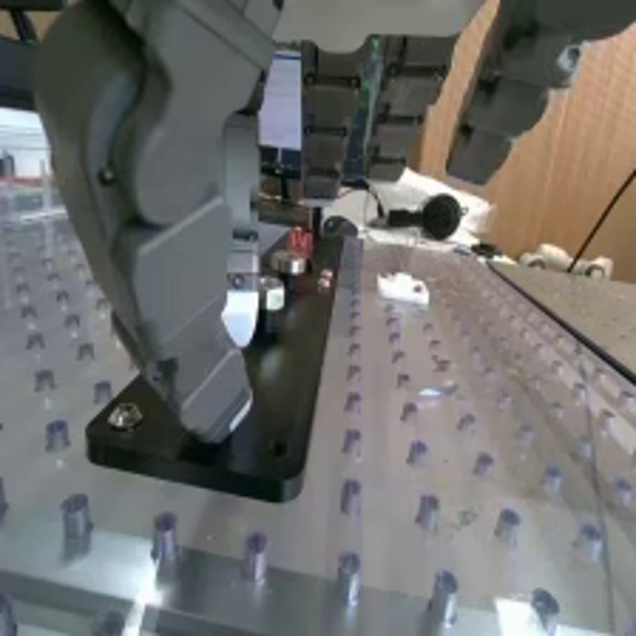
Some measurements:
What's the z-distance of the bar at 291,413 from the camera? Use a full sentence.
The photo places the bar at 291,413 at a depth of 14.2 centimeters.
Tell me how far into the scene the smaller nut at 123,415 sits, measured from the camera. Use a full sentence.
As far as I can tell, the smaller nut at 123,415 is 12.5 centimeters from the camera.
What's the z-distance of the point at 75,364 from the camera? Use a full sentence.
Along the camera's viewing axis, the point at 75,364 is 16.6 centimeters out.
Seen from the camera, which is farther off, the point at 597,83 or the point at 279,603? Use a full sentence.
Between the point at 279,603 and the point at 597,83, the one that lies farther from the camera is the point at 597,83.
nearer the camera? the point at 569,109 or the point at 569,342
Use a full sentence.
Measured from the camera, the closer of the point at 569,109 and the point at 569,342 is the point at 569,342.
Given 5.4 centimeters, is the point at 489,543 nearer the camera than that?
No
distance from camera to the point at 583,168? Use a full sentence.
The camera is separated from the point at 583,168 by 250.1 centimeters.
